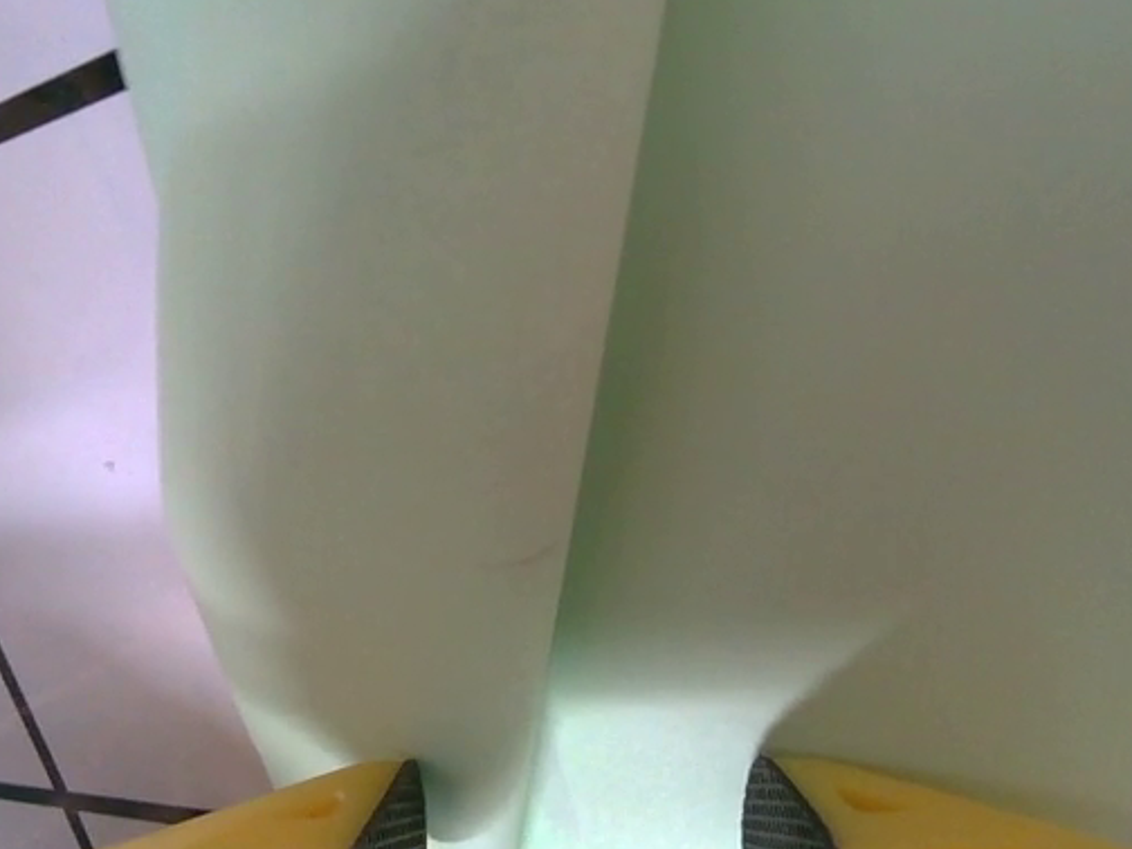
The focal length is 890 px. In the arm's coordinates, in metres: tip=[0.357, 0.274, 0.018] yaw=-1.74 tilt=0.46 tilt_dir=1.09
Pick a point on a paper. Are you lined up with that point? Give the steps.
Paper: pixel (396, 156)
Going straight down, the gripper lands at: (616, 765)
Error right in the image ≈ -0.019 m
Error up in the image ≈ 0.065 m
Image right, in the arm's axes = (cos(yaw), sin(yaw)) = (cos(-1.74), sin(-1.74)) = (-0.168, -0.986)
Image up, in the arm's axes = (-sin(yaw), cos(yaw)) = (0.986, -0.168)
Move = error right × image right + error up × image up = -0.019 × (-0.168, -0.986) + 0.065 × (0.986, -0.168) = (0.067, 0.008) m
Goal = tip + move = (0.357, 0.274) + (0.067, 0.008) = (0.424, 0.282) m
Length of the move = √(0.067² + 0.008²) = 0.067 m
Lined up (within 0.02 m)? 0.067 ≥ 0.02, so no
